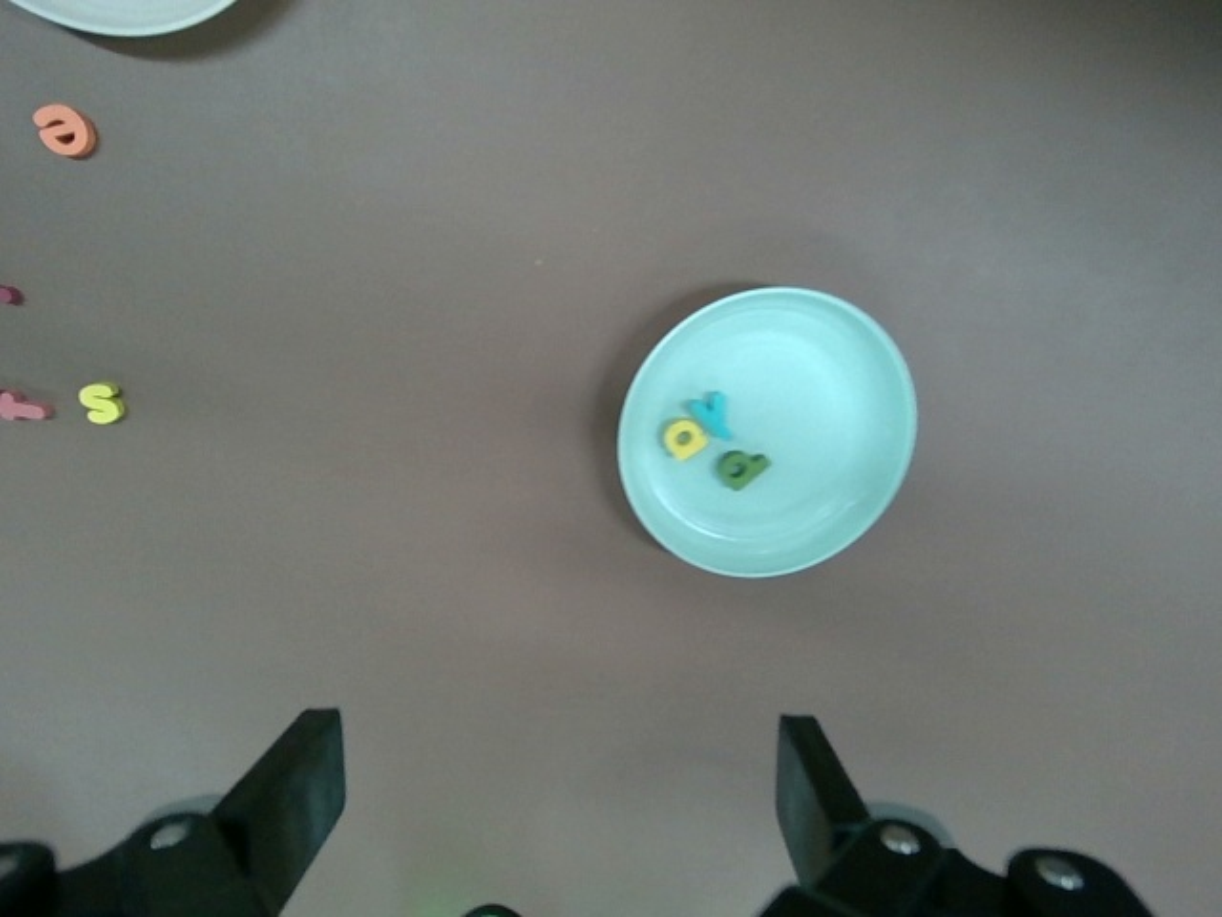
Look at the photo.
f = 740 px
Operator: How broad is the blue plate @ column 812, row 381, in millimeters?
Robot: 198 mm.
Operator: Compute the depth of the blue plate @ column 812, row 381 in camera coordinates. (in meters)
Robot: 0.495 m.
